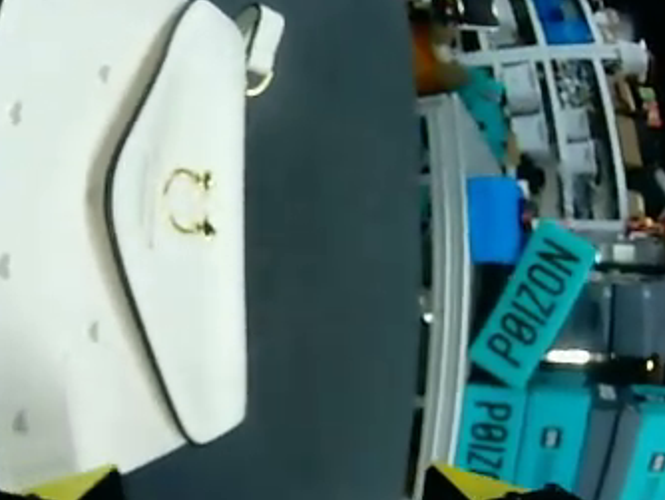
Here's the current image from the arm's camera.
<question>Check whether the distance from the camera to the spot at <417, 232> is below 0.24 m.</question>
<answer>no</answer>
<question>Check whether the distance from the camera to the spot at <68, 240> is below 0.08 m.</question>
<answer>no</answer>
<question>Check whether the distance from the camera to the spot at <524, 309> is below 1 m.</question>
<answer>yes</answer>
